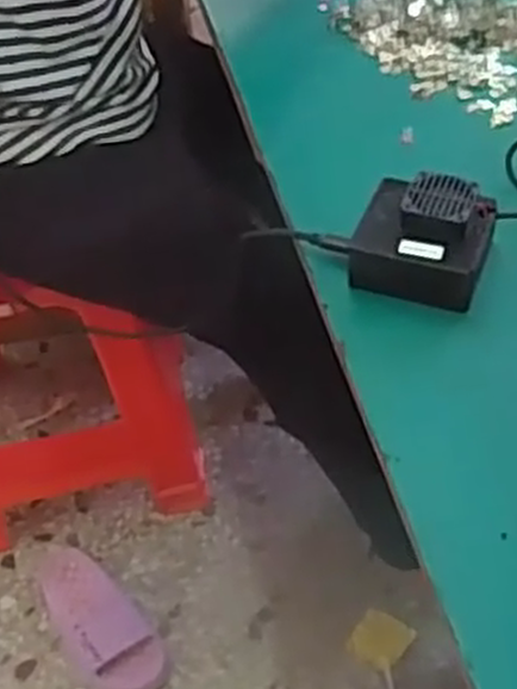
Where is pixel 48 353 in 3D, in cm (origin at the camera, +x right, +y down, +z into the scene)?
(-37.5, 1.8, 166.7)

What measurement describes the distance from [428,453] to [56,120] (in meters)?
0.537

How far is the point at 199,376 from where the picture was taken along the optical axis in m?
1.566

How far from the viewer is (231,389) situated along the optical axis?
1530mm

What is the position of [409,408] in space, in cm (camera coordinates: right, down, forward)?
(8.4, 3.6, 50.6)

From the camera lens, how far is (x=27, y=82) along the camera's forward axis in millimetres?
841

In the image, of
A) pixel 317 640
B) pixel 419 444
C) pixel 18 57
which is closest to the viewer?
pixel 419 444

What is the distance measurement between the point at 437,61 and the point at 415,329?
281 mm

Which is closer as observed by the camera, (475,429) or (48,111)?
(475,429)

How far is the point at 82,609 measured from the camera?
1205 mm

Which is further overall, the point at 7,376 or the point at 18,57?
the point at 7,376

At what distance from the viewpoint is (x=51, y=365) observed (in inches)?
64.20

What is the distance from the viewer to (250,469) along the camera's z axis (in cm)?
141.6

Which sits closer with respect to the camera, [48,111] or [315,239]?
[315,239]

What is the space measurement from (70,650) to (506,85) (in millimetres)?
872

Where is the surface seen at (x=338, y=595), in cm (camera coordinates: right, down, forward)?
(11.1, 34.6, 123.7)

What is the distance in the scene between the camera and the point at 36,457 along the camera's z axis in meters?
1.225

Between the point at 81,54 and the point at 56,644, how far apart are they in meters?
0.778

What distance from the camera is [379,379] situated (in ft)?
1.707

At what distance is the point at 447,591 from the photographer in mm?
425

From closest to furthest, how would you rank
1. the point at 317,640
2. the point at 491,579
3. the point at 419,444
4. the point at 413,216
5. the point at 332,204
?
the point at 491,579 → the point at 419,444 → the point at 413,216 → the point at 332,204 → the point at 317,640

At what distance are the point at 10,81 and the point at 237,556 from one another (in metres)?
0.740

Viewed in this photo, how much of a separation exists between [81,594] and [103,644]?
0.316 ft
